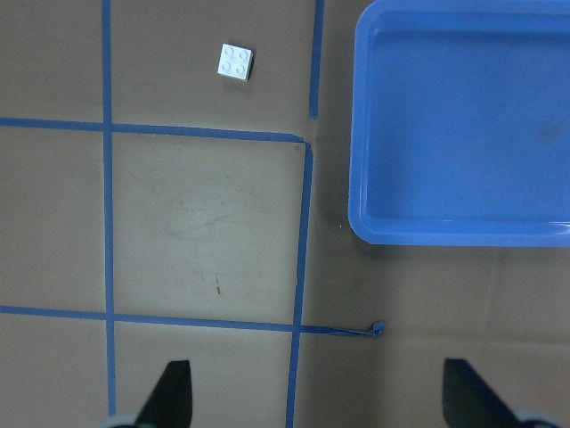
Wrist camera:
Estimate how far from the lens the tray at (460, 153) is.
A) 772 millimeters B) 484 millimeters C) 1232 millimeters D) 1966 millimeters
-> B
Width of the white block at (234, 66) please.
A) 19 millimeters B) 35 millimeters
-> B
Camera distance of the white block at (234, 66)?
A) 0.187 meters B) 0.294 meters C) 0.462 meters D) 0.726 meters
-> C
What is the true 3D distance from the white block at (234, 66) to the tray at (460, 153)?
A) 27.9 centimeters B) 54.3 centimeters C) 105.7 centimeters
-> A
